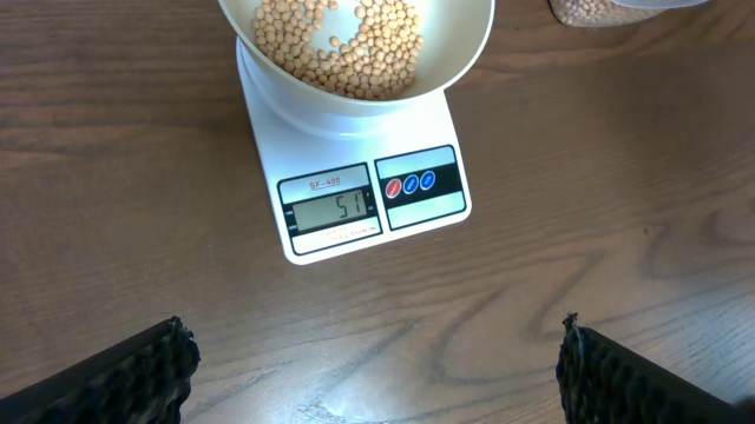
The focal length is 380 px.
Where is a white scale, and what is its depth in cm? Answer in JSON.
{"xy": [366, 176], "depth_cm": 28.6}
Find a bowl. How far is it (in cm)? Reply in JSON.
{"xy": [457, 19], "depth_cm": 25.5}
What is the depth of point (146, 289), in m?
0.256
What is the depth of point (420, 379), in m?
0.297
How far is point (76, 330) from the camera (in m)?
0.242
